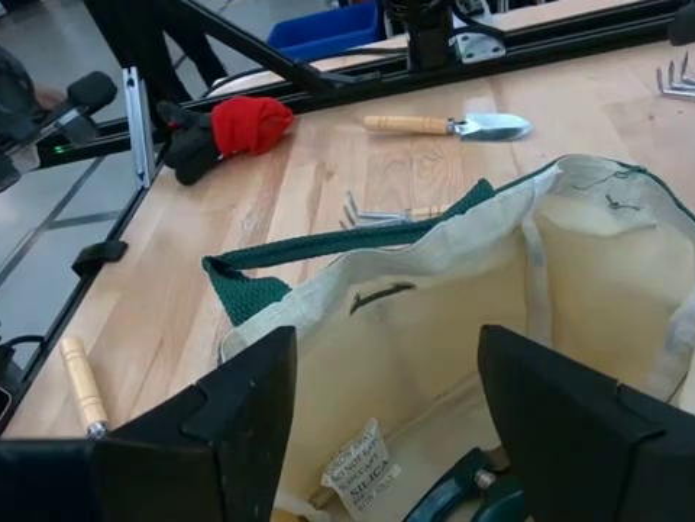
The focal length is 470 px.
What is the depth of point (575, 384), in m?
0.073
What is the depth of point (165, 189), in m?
0.567
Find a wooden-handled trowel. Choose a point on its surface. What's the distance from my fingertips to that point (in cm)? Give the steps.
Where the fingertips would meet: pixel (386, 343), depth ≈ 10.9 cm
Wooden-handled trowel: pixel (485, 125), depth ≈ 47.4 cm
Ahead = object depth - fingertip depth = 47.4 - 10.9 = 36.5 cm
Right of the fingertips ≈ 13.7 cm
Down from the fingertips ≈ -15.8 cm
Distance = √(ahead² + right² + down²) = √(36.5² + 13.7² + (-15.8)²) = 42.1 cm
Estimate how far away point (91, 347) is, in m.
0.404
